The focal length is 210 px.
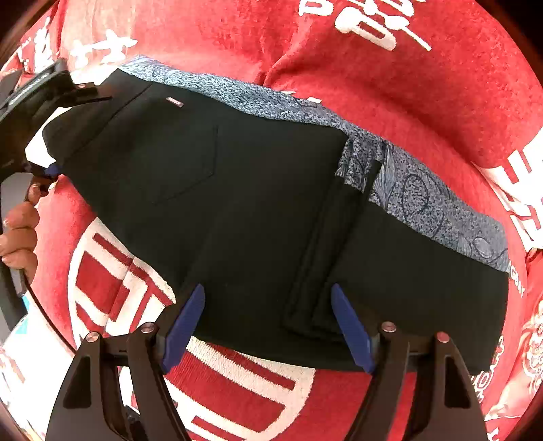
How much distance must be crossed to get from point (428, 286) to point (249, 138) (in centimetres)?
17.6

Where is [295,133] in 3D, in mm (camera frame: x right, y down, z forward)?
(22, -76, 152)

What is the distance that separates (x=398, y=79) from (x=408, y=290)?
0.708 feet

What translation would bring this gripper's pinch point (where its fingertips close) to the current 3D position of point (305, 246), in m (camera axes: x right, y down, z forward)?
(0.023, -0.026, 0.002)

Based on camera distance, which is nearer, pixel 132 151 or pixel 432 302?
pixel 432 302

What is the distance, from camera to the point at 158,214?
0.143 meters

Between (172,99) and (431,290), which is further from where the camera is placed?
(172,99)

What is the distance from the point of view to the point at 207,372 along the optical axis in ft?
0.397

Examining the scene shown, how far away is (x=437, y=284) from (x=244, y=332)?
0.461 ft

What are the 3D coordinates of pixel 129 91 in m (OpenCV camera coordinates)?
(-0.171, -0.172, 0.173)

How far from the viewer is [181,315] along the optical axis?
0.081m

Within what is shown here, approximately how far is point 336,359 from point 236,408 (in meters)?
0.086

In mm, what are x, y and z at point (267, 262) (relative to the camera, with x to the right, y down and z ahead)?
(0, 20, 128)

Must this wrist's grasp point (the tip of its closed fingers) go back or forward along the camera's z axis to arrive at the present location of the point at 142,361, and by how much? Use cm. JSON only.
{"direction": "back", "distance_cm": 7.7}

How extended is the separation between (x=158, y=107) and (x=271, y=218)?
167 mm

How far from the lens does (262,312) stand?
0.120 metres

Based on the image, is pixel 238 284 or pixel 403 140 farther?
pixel 403 140

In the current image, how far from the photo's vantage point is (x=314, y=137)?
14.8 centimetres

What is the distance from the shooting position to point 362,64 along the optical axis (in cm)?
16.1

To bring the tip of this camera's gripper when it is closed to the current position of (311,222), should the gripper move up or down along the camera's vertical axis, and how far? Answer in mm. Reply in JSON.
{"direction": "up", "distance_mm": 42}

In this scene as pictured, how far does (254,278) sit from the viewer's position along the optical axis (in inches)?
4.94

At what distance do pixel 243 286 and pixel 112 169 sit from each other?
161 mm

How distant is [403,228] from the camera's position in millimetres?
123

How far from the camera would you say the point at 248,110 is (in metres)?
0.164

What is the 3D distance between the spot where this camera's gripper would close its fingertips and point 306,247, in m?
0.035
